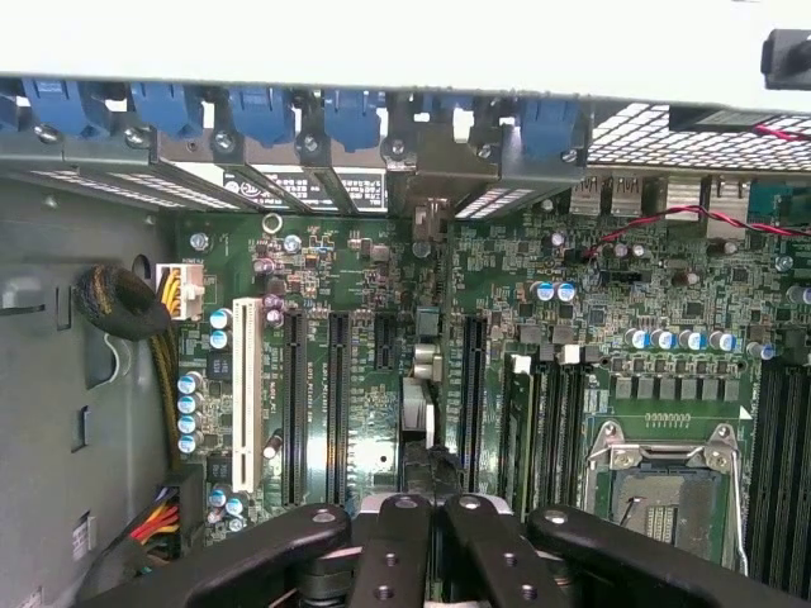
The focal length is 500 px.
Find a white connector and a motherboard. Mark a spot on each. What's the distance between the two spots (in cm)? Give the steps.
White connector: pixel (246, 450), depth ≈ 21.9 cm
Motherboard: pixel (584, 366), depth ≈ 22.0 cm
Gap in the image plane ≈ 15.4 cm
Depth gap = 22.0 − 21.9 = 0.1 cm
Distance = √(gap in the image plane² + depth gap²) = √(15.4² + 0.1²) = 15.4 cm
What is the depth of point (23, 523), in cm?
14.5
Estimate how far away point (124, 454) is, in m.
0.198
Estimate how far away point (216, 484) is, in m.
0.229
